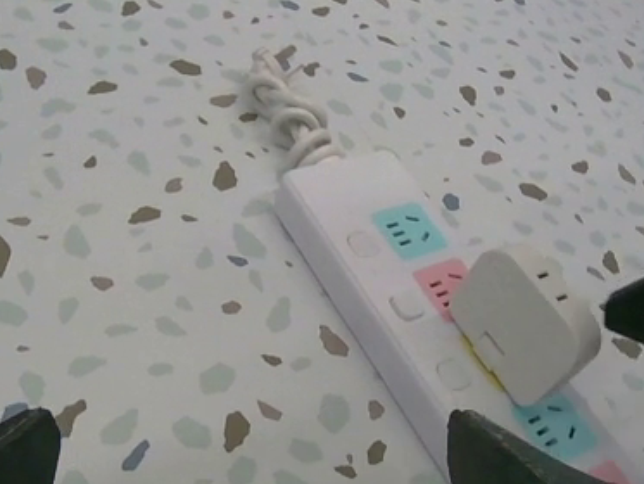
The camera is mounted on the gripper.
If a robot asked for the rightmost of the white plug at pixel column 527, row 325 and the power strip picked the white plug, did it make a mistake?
No
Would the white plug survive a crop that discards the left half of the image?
Yes
